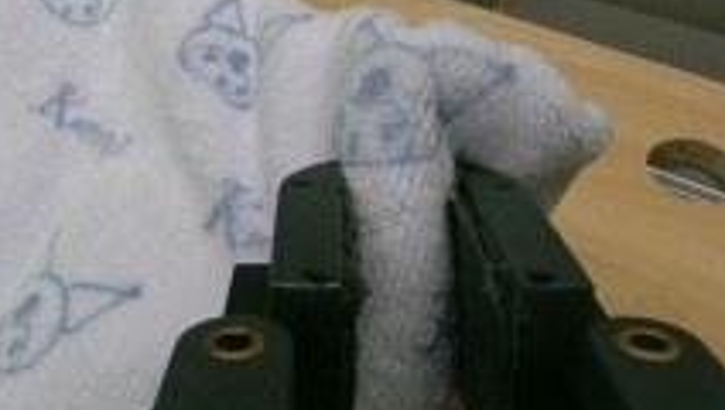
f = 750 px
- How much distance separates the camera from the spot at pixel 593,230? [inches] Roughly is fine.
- 15 in
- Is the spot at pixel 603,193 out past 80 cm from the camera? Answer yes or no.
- no
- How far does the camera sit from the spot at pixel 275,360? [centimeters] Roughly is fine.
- 7 cm
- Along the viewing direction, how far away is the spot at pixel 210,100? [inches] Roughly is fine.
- 5 in
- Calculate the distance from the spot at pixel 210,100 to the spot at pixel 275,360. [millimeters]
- 72 mm
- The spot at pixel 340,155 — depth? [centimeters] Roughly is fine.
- 10 cm
